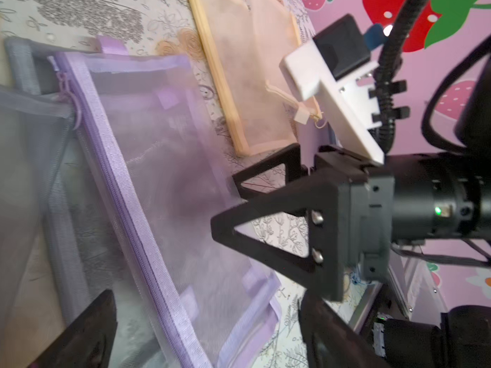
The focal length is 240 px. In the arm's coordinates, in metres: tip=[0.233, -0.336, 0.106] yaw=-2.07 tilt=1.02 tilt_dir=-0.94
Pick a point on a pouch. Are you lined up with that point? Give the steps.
Pouch: at (160, 164)
Spot straight below the gripper: (136, 288)
Gap right in the image ≈ 0.007 m
Gap up in the image ≈ 0.086 m
Image right, in the arm's axes = (cos(yaw), sin(yaw)) = (cos(-2.07), sin(-2.07)) = (-0.479, -0.878)
Image up, in the arm's axes = (-sin(yaw), cos(yaw)) = (0.878, -0.479)
Move = gap right * image right + gap up * image up = 0.007 * (-0.479, -0.878) + 0.086 * (0.878, -0.479) = (0.072, -0.047) m
New position = tip + move = (0.233, -0.336) + (0.072, -0.047) = (0.305, -0.383) m
Length of the move = sqrt(0.072^2 + (-0.047)^2) = 0.086 m
Lined up (within 0.02 m)? 0.086 >= 0.02, so no
